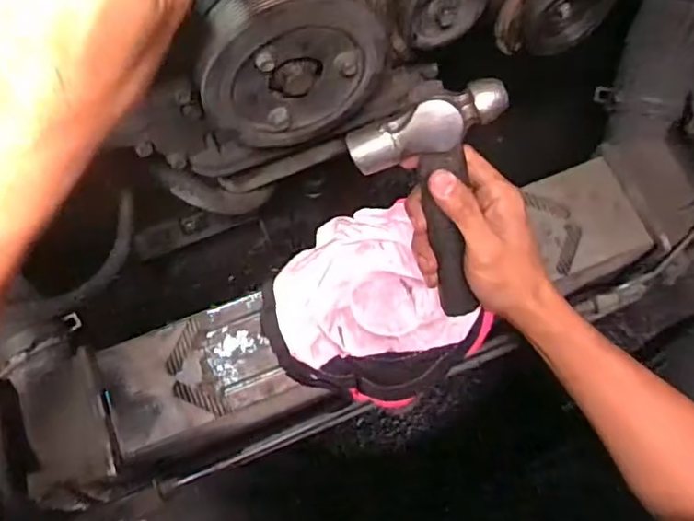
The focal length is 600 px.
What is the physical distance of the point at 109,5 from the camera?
0.19 metres

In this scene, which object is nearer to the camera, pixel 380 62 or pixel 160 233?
pixel 380 62

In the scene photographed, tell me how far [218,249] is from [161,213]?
18.7cm

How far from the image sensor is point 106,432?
0.47 m

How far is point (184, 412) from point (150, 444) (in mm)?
35

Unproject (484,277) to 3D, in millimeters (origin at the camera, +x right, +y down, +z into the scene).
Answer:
(98, 12, 423)

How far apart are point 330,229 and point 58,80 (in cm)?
34.2

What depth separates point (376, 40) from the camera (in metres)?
0.47

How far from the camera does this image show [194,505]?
2.203 ft

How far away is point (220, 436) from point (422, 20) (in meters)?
0.38

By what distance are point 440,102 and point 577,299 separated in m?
0.25

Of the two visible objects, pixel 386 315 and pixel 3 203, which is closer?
pixel 3 203

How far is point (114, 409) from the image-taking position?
480 mm

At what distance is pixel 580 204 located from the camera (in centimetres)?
52.7

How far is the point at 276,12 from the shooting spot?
1.355ft

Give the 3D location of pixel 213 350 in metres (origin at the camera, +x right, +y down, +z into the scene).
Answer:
(-0.111, 0.075, 0.495)

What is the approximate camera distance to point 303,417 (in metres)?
0.51

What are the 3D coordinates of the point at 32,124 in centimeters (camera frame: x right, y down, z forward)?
(-11.0, -4.8, 20.9)

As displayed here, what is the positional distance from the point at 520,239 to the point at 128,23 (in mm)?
307

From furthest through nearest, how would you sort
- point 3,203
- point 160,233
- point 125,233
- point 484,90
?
point 160,233, point 125,233, point 484,90, point 3,203

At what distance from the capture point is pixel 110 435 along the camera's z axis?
1.553 feet

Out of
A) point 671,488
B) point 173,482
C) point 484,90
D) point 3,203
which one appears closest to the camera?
point 3,203

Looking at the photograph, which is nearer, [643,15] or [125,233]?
[643,15]
